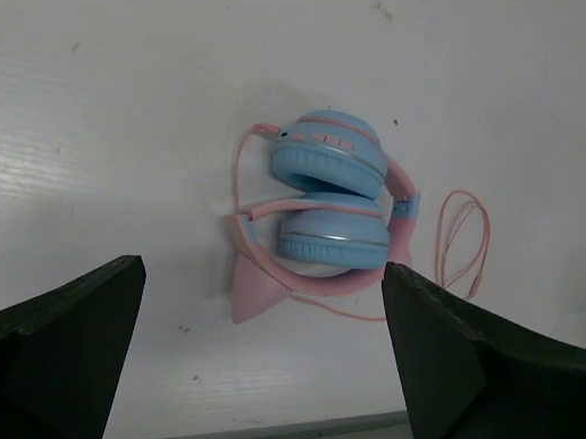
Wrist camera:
> To reach the light blue ear cup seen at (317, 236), what x, y, z offset in metres should be added to the fingertip position? Axes are the camera's: x forward, y right, z down.
(0.167, 0.034, -0.004)
> vector from the fingertips to the headphones, camera axes (x forward, y right, z down), in metres?
(0.161, 0.040, -0.061)
